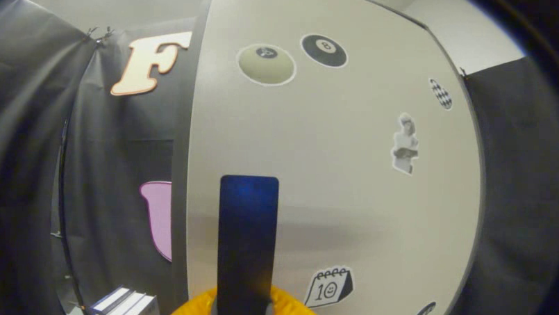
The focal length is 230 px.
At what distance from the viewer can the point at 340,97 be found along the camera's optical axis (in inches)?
6.75

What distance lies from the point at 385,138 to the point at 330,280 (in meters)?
0.138

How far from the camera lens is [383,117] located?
18.2cm

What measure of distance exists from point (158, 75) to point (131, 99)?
0.125m

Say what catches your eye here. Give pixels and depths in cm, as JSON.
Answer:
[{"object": "pale cabinet door", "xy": [350, 203], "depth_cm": 15.9}]

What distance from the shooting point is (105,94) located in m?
0.565

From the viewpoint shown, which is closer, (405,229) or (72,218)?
(405,229)

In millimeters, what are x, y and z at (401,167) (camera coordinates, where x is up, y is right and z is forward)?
(-5, 106, 179)

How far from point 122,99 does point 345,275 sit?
0.764 meters

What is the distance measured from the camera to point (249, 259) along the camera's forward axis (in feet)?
0.342

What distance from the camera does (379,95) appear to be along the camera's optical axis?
18.6 cm

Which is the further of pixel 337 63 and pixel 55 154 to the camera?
pixel 55 154

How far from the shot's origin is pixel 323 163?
157 mm

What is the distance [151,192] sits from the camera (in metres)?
0.521

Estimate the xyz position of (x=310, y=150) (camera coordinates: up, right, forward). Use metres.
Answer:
(0.006, 0.021, 0.155)

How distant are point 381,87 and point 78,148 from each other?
2.409ft

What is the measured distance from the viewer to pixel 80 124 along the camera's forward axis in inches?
19.78

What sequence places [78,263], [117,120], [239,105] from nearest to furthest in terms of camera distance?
[239,105], [78,263], [117,120]
